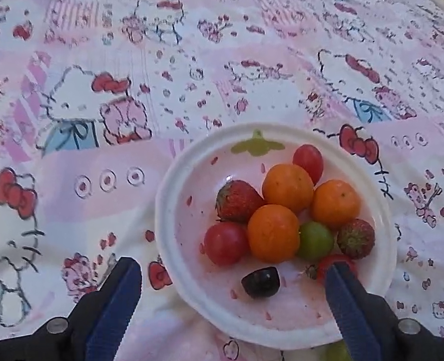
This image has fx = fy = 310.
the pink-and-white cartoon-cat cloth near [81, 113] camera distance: 0.261m
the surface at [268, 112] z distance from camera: 0.302m
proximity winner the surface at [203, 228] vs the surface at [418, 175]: the surface at [203, 228]
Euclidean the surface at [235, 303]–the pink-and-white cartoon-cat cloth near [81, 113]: 0.212m
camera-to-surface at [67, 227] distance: 0.213m
